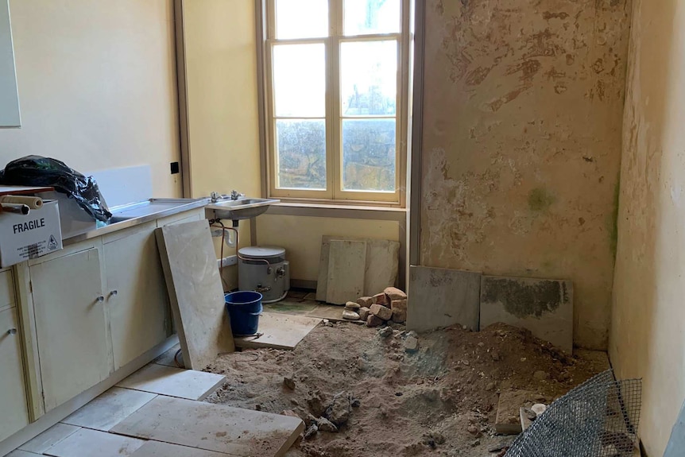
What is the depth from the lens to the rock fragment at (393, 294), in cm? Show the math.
Edges: (383, 291), (407, 297)
True span parallel to the image plane ≈ 18.1 cm
Span in pixels = √((407 - 383)² + (297 - 291)²) = 25 px
Focal length ≈ 550 px
Depth = focal length · true span / span in pixels = 550 · 18.1 / 25 = 398.2 cm
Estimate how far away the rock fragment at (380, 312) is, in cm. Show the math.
Edges: (370, 306), (391, 317)
True span parallel to the image plane ≈ 17.2 cm
Span in pixels = √((391 - 370)² + (317 - 306)²) = 24 px
Depth = focal length · true span / span in pixels = 550 · 17.2 / 24 = 394.2 cm
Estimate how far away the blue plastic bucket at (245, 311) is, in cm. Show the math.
Edges: (243, 290), (243, 336)
True span parallel to the image plane ≈ 31.0 cm
Span in pixels = 336 - 290 = 46 px
Depth = focal length · true span / span in pixels = 550 · 31.0 / 46 = 370.7 cm
